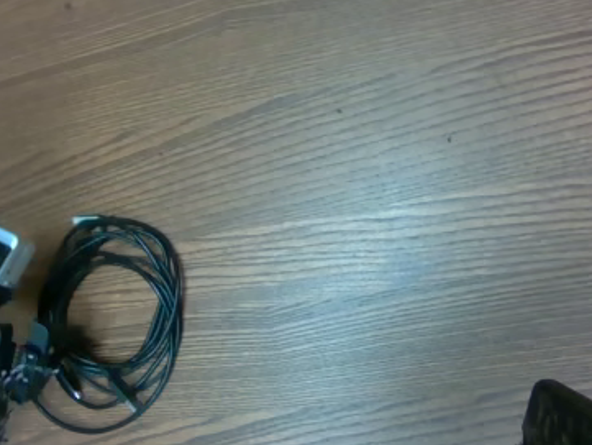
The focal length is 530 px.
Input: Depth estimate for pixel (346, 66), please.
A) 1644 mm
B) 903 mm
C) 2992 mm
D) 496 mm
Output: D
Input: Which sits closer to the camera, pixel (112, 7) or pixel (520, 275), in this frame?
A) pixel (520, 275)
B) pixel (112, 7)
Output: A
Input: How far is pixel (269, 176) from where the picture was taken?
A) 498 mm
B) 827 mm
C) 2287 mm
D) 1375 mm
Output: A
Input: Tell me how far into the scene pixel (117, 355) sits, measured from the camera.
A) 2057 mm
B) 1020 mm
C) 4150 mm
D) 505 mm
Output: D
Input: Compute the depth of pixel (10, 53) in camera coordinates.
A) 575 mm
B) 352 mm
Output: A
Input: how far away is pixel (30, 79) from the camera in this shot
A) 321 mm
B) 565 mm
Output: B
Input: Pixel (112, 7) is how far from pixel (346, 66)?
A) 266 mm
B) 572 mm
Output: A
